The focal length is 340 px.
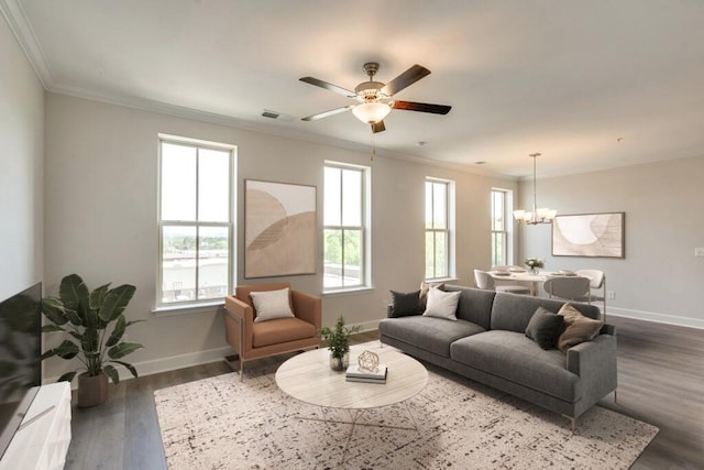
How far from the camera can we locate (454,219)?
6555mm

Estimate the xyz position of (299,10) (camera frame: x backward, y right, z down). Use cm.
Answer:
(-214, -33, -140)

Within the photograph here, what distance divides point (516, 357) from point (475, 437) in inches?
29.6

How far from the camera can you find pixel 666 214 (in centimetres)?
578

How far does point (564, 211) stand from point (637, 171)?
4.43 ft

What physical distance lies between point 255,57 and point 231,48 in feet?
0.63

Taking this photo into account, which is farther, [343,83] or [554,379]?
[343,83]

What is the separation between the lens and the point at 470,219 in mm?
6812

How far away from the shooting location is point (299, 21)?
2.25m

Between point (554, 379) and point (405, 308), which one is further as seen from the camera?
point (405, 308)

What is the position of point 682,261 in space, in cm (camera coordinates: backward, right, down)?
(-559, 541, 43)

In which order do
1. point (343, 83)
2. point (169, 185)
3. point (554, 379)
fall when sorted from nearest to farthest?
point (554, 379)
point (343, 83)
point (169, 185)

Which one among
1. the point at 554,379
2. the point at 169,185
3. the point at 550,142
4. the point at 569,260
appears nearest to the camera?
the point at 554,379

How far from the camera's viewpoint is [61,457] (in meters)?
1.86

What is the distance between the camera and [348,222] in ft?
17.4

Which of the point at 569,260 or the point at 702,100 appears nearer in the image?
the point at 702,100

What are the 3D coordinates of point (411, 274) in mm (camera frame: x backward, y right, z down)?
(-5871, 1029, 680)

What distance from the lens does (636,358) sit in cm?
404

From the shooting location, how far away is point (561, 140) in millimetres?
4879

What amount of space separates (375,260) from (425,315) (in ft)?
4.98

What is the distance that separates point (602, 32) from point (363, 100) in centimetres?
168

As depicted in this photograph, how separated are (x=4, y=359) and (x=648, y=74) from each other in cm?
469

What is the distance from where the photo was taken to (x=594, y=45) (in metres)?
2.49
